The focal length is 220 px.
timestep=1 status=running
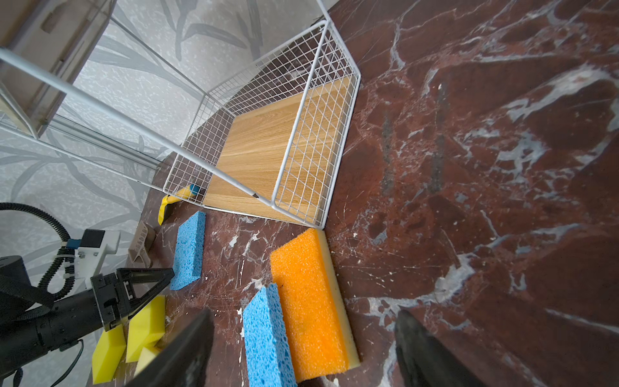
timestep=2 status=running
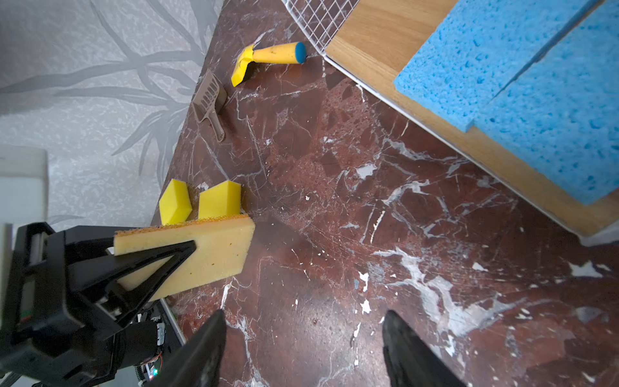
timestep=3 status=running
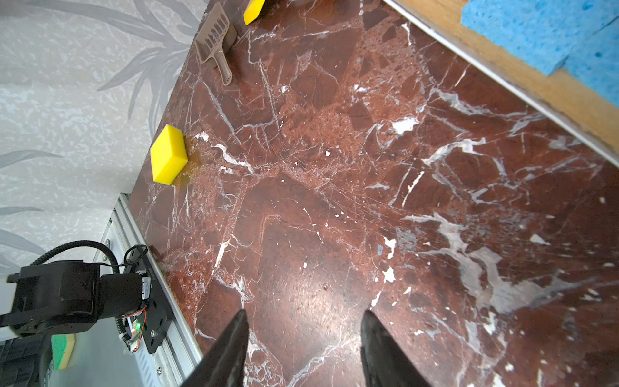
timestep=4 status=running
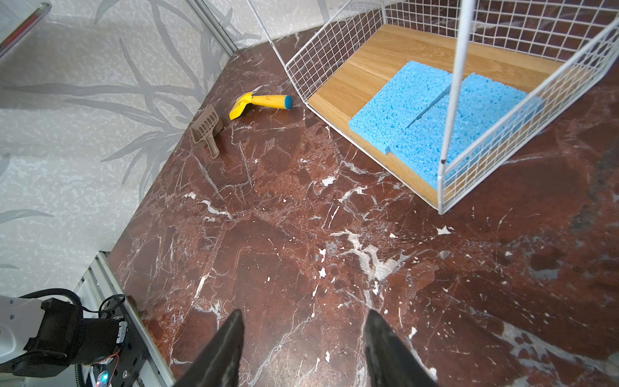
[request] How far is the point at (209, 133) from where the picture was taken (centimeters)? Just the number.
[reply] 53
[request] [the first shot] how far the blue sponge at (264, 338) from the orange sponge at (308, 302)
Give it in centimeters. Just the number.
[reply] 5
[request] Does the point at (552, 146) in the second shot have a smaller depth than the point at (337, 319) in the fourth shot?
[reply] Yes
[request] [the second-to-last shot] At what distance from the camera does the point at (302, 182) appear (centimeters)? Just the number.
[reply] 25
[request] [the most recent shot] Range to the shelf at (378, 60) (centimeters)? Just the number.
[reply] 36
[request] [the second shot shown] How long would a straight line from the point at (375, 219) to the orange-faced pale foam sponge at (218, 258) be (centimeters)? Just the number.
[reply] 16
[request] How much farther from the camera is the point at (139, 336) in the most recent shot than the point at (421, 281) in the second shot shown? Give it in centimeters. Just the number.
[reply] 20
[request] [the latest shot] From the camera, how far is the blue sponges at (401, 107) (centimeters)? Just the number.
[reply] 29
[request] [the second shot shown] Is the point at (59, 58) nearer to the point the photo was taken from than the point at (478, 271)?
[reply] No
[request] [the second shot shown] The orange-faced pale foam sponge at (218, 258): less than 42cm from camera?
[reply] Yes
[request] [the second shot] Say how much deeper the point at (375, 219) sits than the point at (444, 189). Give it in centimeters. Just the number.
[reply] 3
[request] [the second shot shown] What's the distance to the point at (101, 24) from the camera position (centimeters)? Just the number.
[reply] 48
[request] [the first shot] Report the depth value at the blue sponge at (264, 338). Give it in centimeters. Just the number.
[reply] 21
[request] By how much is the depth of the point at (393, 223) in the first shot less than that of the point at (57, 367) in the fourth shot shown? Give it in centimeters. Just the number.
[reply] 11
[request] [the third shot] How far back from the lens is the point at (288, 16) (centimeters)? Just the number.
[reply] 33
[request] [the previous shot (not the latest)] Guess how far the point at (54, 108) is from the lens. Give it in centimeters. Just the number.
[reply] 45
